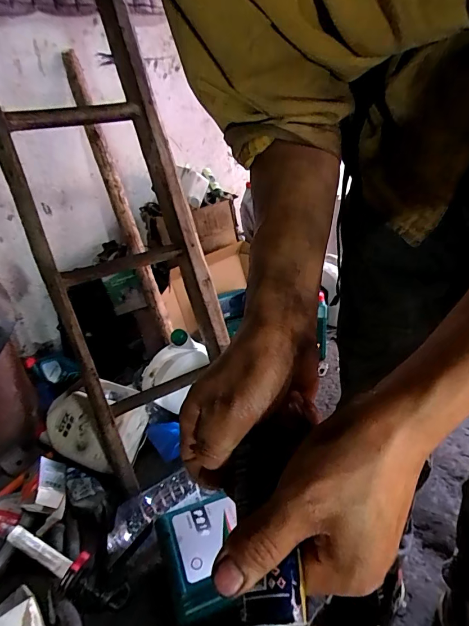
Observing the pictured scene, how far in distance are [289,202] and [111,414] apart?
75.2 centimetres

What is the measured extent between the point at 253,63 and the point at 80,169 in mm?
1287

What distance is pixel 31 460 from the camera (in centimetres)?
109.0

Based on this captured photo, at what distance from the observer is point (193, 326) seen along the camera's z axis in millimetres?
1390

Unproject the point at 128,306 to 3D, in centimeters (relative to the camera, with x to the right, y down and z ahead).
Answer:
(-37.8, -2.3, 134.1)

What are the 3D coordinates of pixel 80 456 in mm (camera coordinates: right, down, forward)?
(-414, 385, 1012)

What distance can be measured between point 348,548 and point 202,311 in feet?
2.800

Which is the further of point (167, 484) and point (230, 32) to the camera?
point (167, 484)

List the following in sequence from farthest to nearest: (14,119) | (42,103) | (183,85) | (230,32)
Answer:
1. (183,85)
2. (42,103)
3. (14,119)
4. (230,32)

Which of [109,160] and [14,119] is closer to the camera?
[14,119]

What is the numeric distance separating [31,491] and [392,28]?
1086 mm

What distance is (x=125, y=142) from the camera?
4.766 ft

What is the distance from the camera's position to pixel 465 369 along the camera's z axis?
177 millimetres

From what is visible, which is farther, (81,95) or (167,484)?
(81,95)

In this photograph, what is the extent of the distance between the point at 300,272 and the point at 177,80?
1.529 metres

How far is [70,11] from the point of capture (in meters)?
1.142

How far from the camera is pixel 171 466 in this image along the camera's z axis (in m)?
1.014

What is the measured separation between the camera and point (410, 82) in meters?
0.358

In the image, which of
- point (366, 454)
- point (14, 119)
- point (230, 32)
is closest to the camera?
point (366, 454)

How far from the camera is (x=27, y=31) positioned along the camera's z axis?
1145 millimetres

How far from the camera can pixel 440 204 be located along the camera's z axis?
1.281 feet

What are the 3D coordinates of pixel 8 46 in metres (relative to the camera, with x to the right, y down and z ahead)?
(-0.679, -0.801, 1.131)

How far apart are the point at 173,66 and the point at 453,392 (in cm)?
163.5
